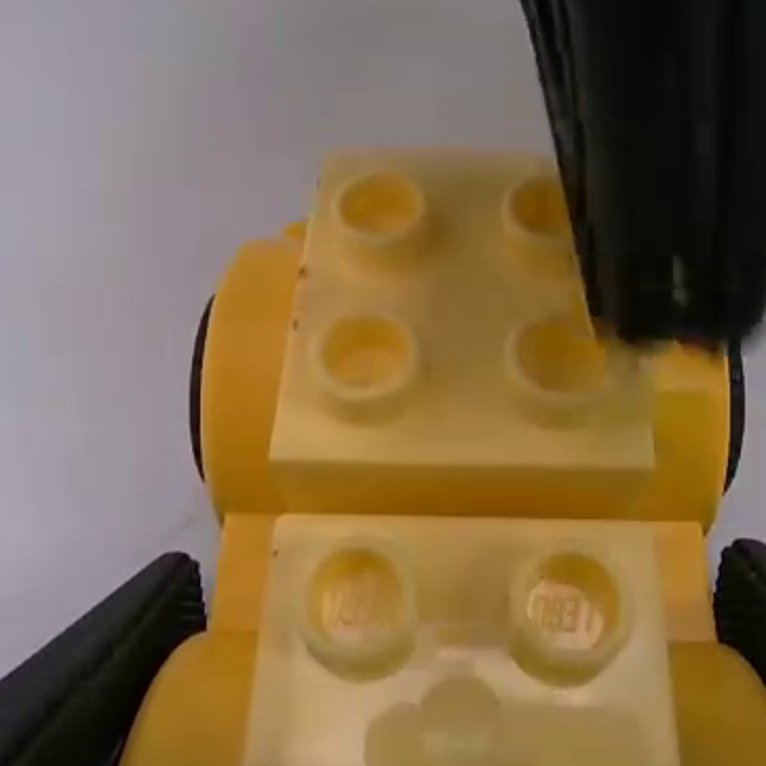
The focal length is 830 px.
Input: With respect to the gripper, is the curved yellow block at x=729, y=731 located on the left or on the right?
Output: I'd say right.
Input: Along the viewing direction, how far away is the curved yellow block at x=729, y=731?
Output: Looks like 6.6 cm.
